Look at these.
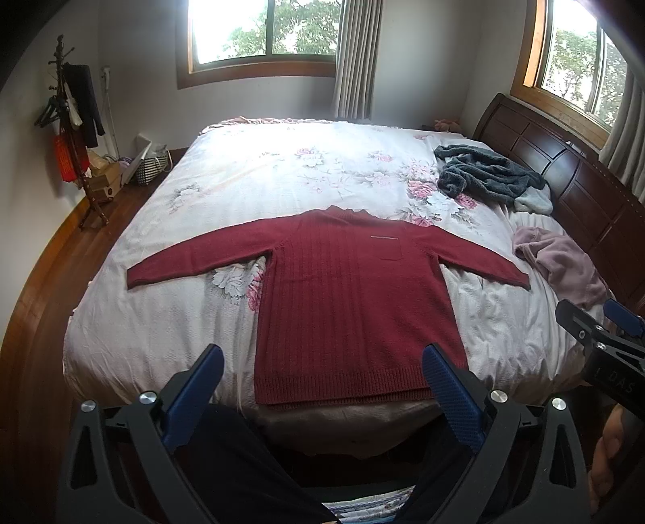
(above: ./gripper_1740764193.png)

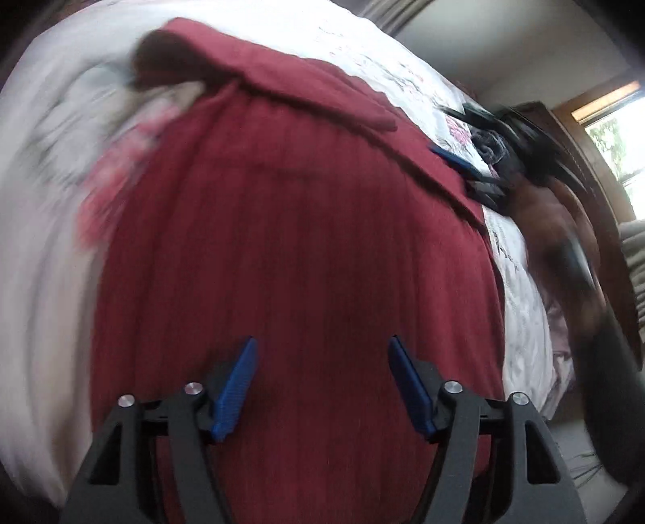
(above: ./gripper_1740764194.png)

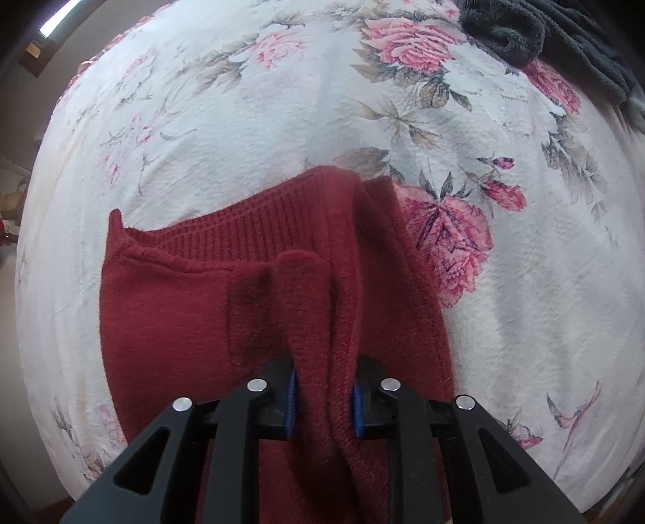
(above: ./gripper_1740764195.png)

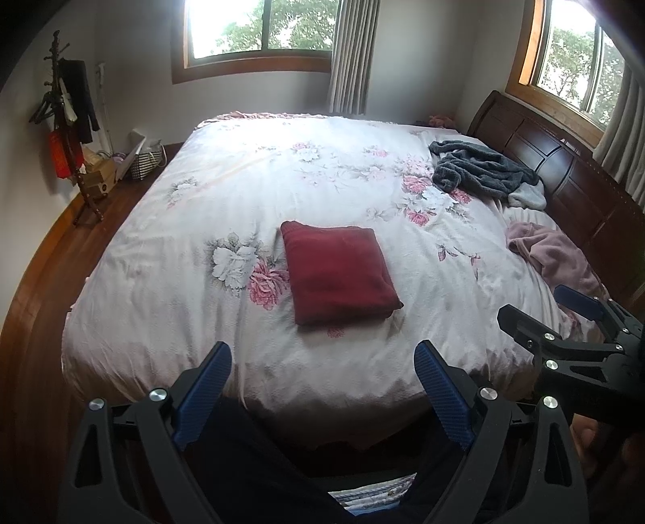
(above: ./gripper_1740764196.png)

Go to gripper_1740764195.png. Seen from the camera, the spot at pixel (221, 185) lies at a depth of 0.2 metres.
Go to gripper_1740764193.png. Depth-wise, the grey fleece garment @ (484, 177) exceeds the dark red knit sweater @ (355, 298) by 0.4 metres.
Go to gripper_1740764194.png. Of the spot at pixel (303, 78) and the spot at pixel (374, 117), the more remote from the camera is the spot at pixel (374, 117).
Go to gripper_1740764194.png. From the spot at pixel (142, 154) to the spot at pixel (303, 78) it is 0.2 metres.
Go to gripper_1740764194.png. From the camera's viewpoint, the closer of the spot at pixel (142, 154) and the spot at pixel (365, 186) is the spot at pixel (142, 154).
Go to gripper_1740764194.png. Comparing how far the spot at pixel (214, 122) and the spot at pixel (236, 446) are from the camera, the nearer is the spot at pixel (236, 446).
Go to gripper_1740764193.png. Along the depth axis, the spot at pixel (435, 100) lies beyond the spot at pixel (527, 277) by 1.0 metres.
